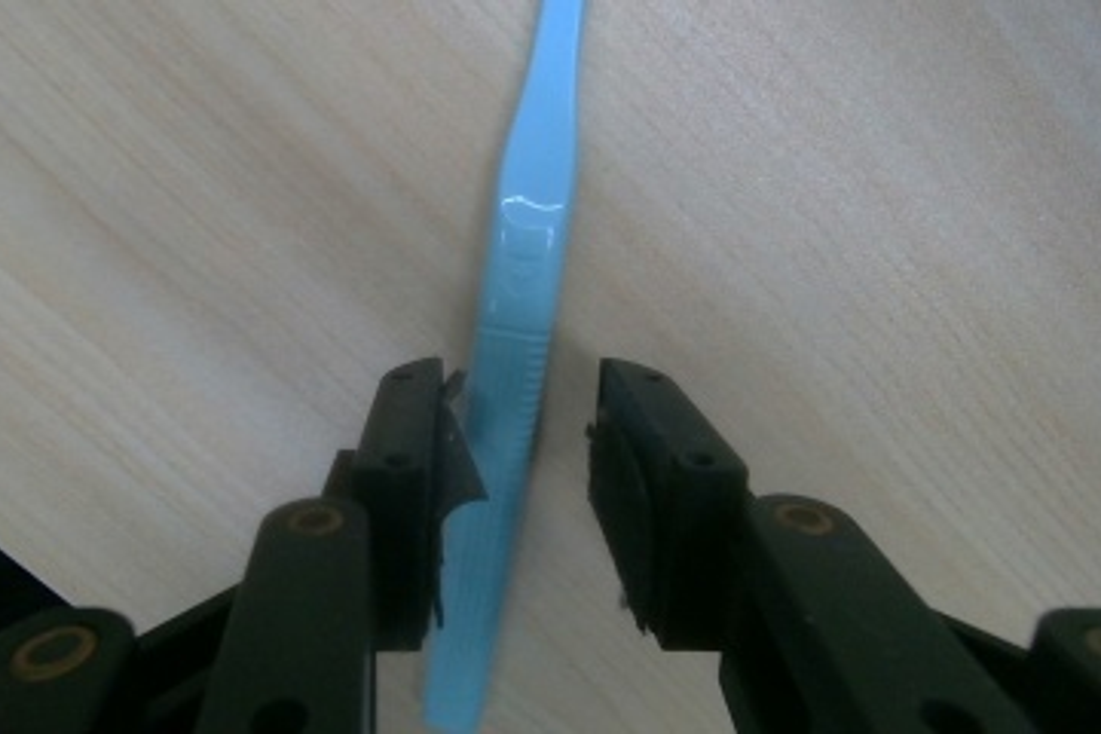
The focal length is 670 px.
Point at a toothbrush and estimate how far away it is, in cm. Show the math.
Pixel: (524, 261)
Endpoints: (473, 360), (546, 372)
Apparent span = √((546 - 473)² + (372 - 360)²) = 74 px
Actual span ≈ 1.3 cm
Depth = focal length · actual span / apparent span = 670 · 1.3 / 74 = 11.8 cm
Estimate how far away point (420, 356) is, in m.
0.126
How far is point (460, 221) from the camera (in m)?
0.118
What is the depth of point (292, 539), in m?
0.064
